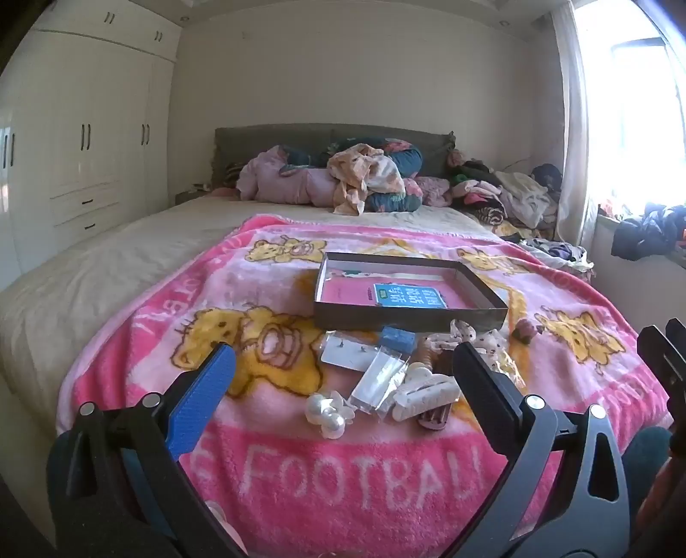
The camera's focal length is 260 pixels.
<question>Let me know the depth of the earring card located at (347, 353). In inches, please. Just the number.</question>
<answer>12</answer>
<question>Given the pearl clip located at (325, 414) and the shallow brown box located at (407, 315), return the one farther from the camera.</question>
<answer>shallow brown box</answer>
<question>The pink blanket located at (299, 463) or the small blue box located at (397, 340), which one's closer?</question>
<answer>pink blanket</answer>
